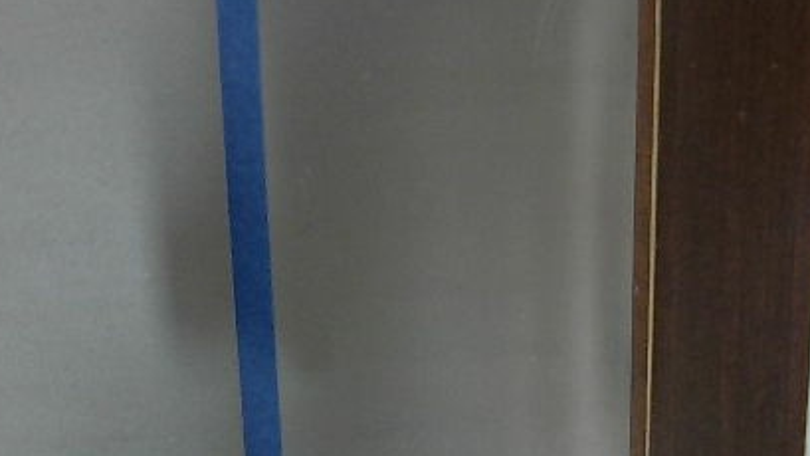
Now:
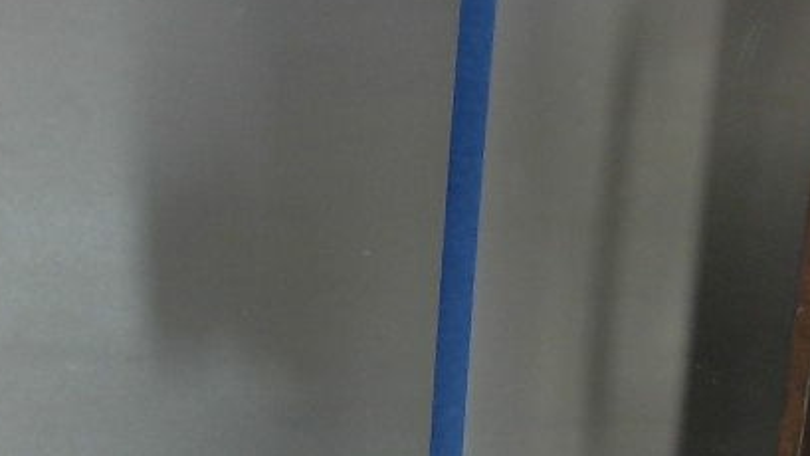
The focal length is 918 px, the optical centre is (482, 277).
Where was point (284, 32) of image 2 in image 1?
[23, 52]
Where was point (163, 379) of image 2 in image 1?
out of view
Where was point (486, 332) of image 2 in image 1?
[291, 345]
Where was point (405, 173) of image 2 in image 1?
[178, 188]
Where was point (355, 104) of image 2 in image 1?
[113, 120]
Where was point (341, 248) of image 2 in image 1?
[119, 273]
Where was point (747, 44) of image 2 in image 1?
[544, 18]
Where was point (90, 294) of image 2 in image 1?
out of view
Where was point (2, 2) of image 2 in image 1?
out of view
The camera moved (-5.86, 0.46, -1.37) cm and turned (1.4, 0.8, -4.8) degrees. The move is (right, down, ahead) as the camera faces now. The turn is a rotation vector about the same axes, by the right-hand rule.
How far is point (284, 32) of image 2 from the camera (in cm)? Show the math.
Same point in image 1: (23, 52)
Lens distortion: small
Without the rotation = (23, 52) rotated by (-1.4, -0.8, 4.8) degrees = (29, 36)
Shift in x = 29 - 284 = -255 px
Pixels from centre = 29 - 482 = -453 px
Depth = (focal length * move right - pixels from centre * move ahead) / shift = (918 * (-5.86) - (-453) * (-1.37)) / (-255) = (-5379.48 - 620.61) / (-255) = -6000.09 / (-255) = 23.5 cm
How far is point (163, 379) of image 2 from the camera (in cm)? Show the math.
Same point in image 1: out of view, so can't triangulate
Depth by eye ≈ 24.4 cm
